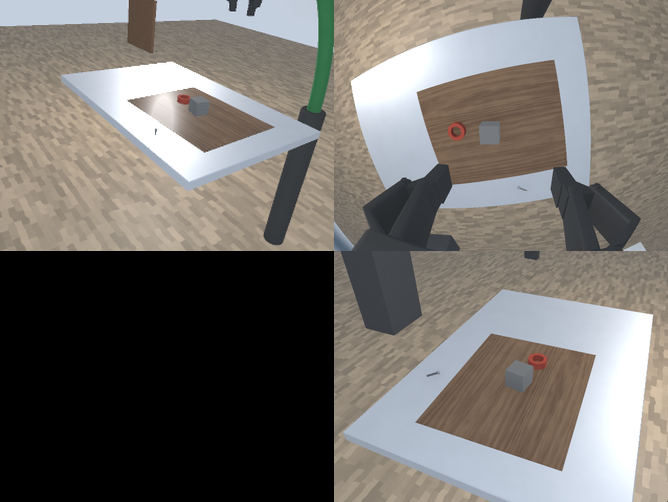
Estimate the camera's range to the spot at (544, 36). About 15.5 inches
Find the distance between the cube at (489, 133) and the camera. About 16.7 inches
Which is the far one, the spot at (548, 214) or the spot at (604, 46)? The spot at (548, 214)
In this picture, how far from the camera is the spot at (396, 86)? About 18.0 inches
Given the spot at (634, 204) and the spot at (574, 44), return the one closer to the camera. The spot at (574, 44)
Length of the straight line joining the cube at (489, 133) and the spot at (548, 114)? About 6.7 inches
